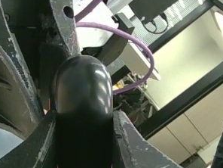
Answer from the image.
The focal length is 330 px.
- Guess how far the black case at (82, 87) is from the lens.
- 131mm
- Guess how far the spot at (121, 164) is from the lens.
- 101mm
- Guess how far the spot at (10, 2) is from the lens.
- 192mm
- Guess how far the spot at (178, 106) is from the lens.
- 4436mm
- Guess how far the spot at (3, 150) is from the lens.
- 768mm
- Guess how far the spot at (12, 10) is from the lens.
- 192mm
